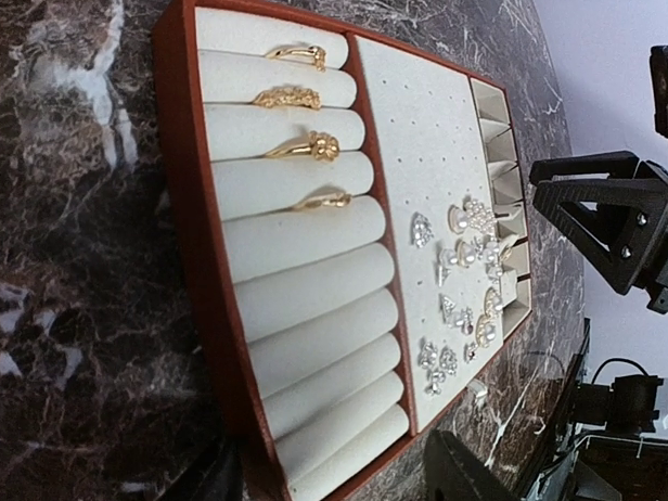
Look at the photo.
distance the point at [337, 374] to the point at [504, 326] (cm): 13.7
nearer the camera, the point at [504, 326] or the point at [244, 119]: point at [244, 119]
Distance (the point at [489, 195], the point at [244, 119]) (cm): 13.9
farther from camera (the point at [489, 195] vs the point at [500, 446]): point at [500, 446]
3D dist the point at [200, 350] to the point at [647, 197] (cm): 21.3
